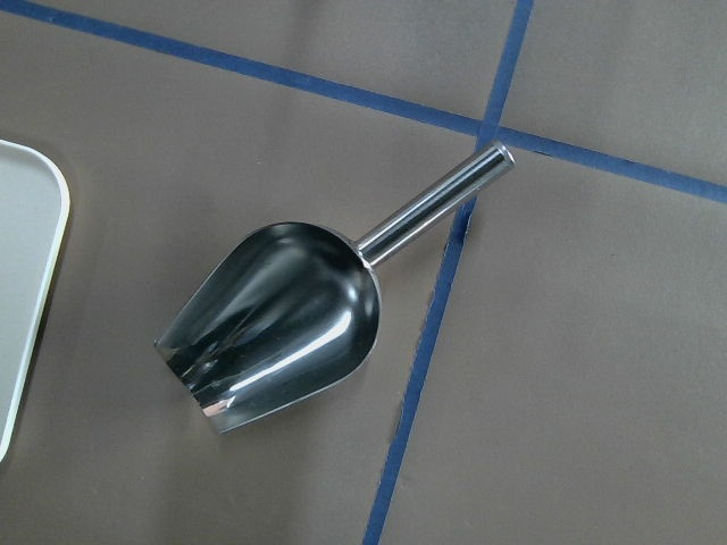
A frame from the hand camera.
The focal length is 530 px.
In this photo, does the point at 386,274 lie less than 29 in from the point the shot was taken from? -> yes
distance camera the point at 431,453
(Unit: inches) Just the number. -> 13
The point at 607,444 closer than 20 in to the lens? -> yes
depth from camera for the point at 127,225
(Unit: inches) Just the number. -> 13
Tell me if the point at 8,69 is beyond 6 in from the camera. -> yes
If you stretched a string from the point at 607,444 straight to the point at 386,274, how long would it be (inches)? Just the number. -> 7
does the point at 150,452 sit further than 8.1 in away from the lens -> yes
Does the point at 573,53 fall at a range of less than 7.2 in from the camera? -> no
